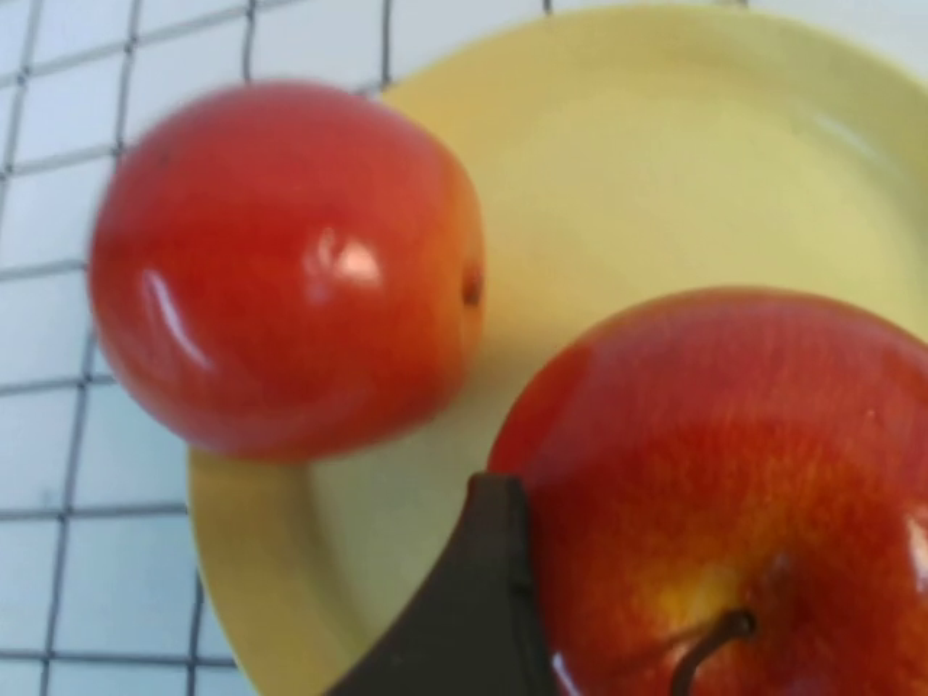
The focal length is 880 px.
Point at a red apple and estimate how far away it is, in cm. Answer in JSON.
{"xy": [287, 247], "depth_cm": 14.5}
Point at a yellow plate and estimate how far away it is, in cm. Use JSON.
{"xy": [653, 151], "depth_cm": 20.8}
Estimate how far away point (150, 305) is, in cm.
15.3
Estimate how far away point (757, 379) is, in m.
0.098
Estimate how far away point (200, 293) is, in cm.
14.9
